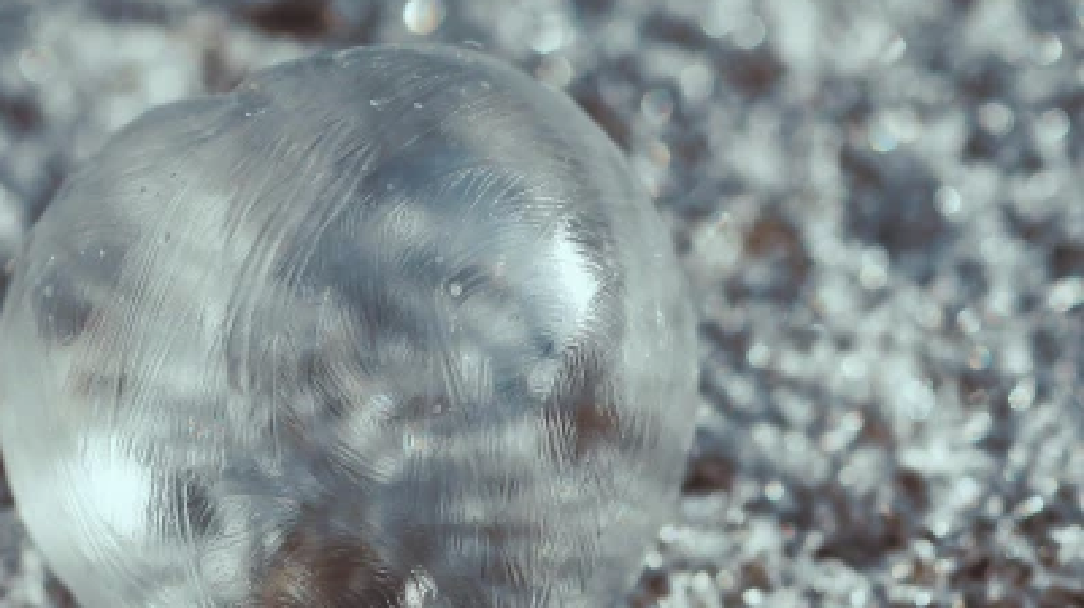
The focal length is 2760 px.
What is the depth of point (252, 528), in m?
0.15
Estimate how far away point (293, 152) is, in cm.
15.5
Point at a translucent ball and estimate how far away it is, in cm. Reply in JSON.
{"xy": [352, 385], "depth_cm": 15.0}
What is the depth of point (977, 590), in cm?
18.1
